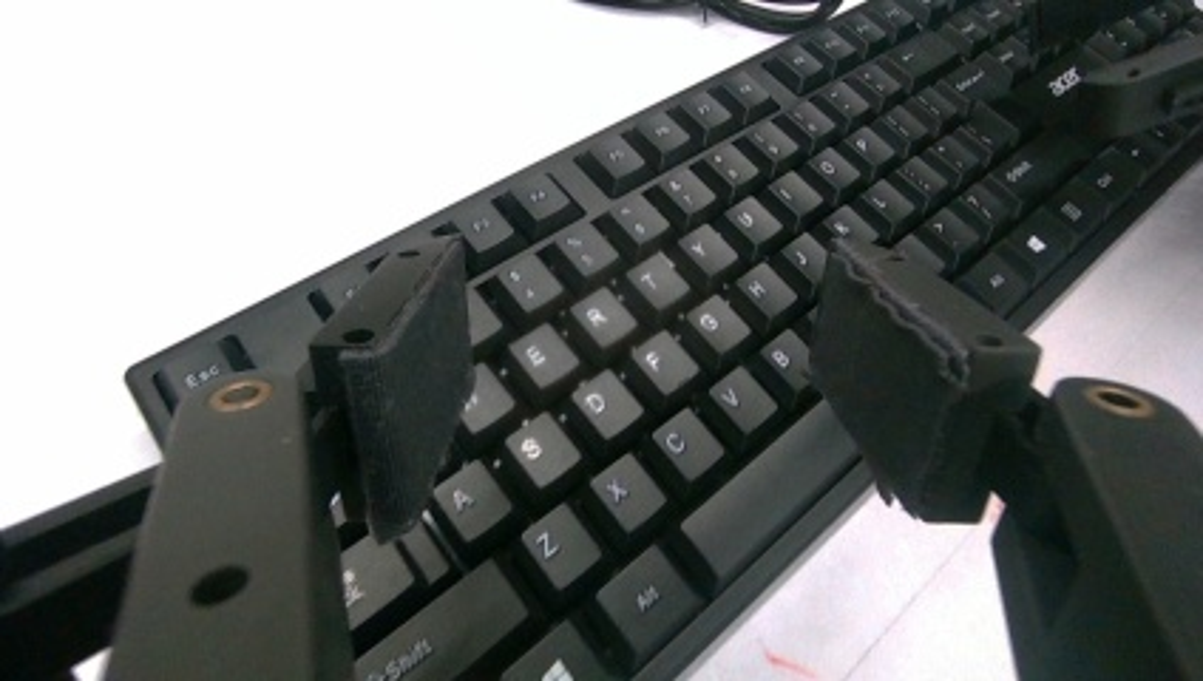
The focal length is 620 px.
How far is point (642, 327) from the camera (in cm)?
16.2
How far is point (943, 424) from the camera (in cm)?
7.7
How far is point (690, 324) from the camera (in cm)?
15.9
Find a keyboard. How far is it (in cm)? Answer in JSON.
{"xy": [656, 472], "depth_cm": 14.5}
